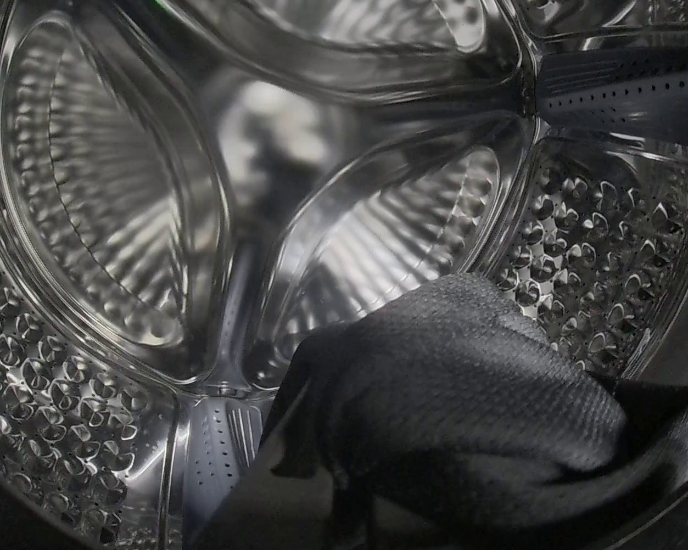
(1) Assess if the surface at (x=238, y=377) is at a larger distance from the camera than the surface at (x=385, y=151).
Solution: yes
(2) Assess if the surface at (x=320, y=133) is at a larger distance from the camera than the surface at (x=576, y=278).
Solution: no
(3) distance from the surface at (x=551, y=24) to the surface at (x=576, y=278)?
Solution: 0.226 m
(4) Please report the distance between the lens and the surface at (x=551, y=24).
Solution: 0.152 m
